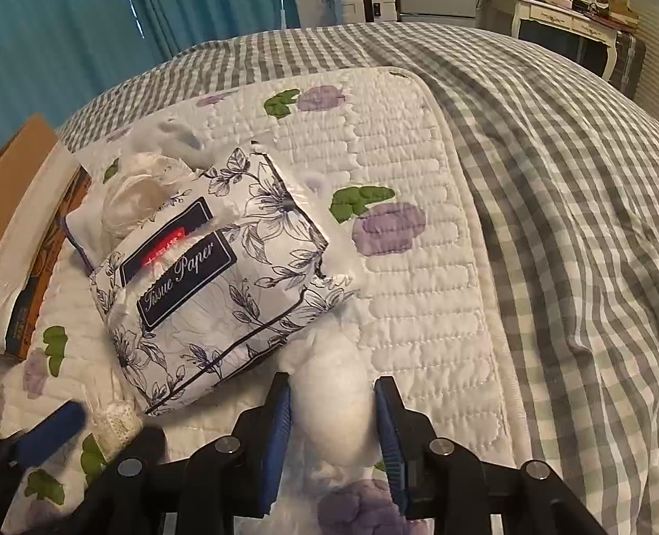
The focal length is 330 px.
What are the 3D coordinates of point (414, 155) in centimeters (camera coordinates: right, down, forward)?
(6.1, -8.2, 22.1)

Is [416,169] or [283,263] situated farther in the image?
[416,169]

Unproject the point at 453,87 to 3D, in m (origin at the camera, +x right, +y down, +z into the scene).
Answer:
(0.111, -0.166, 0.250)

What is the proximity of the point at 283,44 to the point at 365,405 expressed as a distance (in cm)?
47.7

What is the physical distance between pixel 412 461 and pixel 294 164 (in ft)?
0.722

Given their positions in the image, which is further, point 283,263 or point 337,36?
point 337,36

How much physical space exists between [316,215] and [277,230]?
0.058ft

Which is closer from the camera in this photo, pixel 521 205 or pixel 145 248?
pixel 145 248

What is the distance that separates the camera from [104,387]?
13.5 centimetres

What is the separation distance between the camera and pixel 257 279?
0.119 meters

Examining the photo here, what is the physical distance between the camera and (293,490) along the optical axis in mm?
124

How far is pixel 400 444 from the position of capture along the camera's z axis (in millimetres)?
75

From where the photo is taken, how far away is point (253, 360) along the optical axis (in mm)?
131

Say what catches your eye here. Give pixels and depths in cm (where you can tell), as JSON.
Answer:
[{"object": "grey checked blanket", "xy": [600, 262], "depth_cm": 16.0}, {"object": "floral tissue paper pack", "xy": [223, 283], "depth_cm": 12.0}, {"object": "box", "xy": [0, 262]}]

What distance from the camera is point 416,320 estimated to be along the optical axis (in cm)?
16.4

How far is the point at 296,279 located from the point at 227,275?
2.6cm

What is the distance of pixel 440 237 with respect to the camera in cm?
18.7

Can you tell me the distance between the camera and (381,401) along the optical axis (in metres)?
0.102
